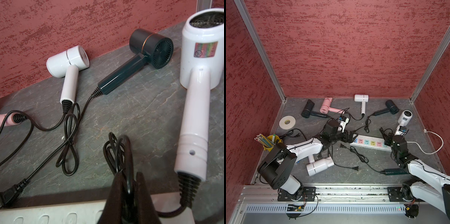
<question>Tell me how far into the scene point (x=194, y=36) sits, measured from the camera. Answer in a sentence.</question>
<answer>The camera is 168 mm from point (x=194, y=36).</answer>
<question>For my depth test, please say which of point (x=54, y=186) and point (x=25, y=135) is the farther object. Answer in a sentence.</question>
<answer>Point (x=25, y=135) lies farther out.</answer>
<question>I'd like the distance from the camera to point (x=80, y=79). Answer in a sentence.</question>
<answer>It's roughly 417 mm from the lens.</answer>
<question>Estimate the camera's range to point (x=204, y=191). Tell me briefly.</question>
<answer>Roughly 147 mm.</answer>
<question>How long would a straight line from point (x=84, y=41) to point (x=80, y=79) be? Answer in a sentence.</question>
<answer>I'd say 136 mm.</answer>
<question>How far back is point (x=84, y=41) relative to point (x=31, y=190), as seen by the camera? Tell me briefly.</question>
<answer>Around 195 mm deeper.</answer>
